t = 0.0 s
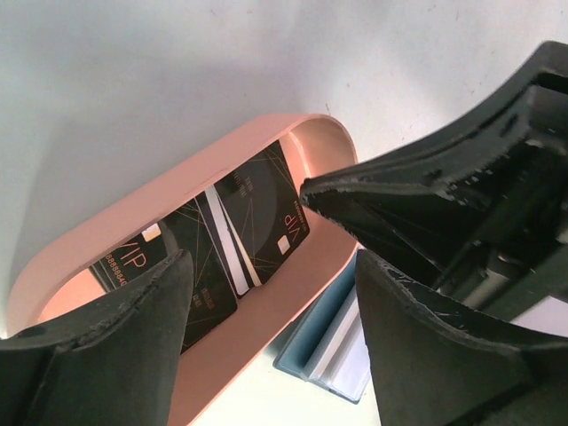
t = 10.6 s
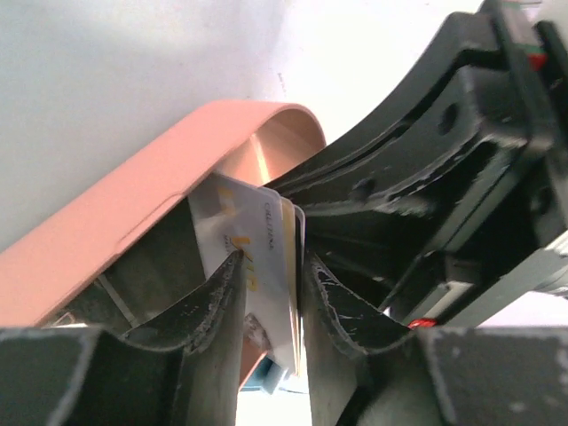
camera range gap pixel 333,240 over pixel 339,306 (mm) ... 56
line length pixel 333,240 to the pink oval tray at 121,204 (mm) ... 77
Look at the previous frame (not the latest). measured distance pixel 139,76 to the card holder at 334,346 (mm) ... 230
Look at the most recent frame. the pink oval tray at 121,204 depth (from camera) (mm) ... 113
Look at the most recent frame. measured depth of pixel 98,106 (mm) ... 130
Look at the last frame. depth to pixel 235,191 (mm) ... 133
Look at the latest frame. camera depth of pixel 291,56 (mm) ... 215
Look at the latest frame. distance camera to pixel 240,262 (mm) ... 130
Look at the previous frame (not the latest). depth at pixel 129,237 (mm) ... 138
